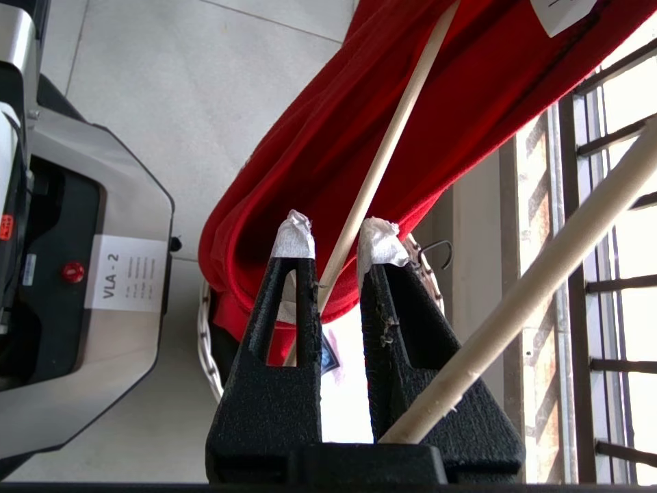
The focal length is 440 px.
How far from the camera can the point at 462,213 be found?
40.82 inches

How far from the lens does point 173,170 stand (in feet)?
2.98

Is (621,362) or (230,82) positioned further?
(230,82)

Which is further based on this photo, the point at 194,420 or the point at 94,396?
the point at 194,420

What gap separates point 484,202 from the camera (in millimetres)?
979

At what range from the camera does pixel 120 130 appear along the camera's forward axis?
2.913ft

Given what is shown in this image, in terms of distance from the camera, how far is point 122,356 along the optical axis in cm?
53.2

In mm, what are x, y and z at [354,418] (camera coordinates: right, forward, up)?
(33, 557, -216)

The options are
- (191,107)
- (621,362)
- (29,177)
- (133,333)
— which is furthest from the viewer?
(191,107)

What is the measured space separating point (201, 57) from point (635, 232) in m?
0.93

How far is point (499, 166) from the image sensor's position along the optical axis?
96.0 cm

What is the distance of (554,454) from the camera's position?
76.5cm

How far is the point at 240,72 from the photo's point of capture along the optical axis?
1.02 m

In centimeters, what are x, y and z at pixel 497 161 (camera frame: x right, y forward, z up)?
(35.8, 96.8, 18.2)

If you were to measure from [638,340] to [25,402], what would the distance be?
0.88m

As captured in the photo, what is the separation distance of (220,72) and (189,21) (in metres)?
0.14

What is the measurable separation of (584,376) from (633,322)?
11.9 centimetres
